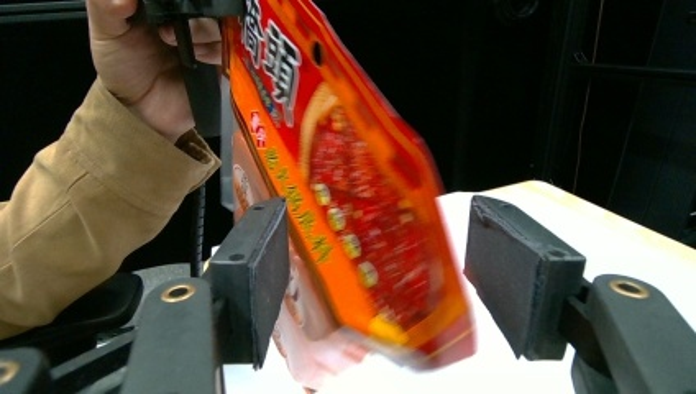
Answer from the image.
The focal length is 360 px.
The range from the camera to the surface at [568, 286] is 2.9 inches.
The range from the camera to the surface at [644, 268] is 15.5 inches.
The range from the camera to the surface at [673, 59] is 41.8 inches.
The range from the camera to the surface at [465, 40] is 48.9 inches.
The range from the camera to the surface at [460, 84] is 51.4 inches.
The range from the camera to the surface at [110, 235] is 12.8 inches.
